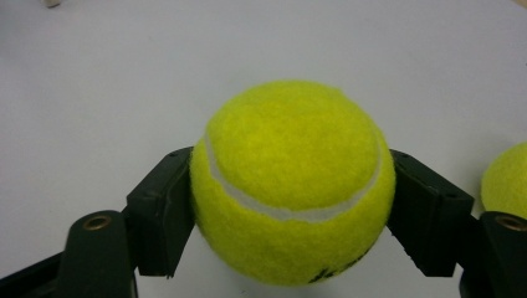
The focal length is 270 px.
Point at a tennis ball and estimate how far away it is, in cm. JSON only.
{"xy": [293, 176], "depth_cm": 6.8}
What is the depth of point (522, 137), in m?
0.202
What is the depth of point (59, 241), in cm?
15.4
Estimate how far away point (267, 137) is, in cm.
7.3
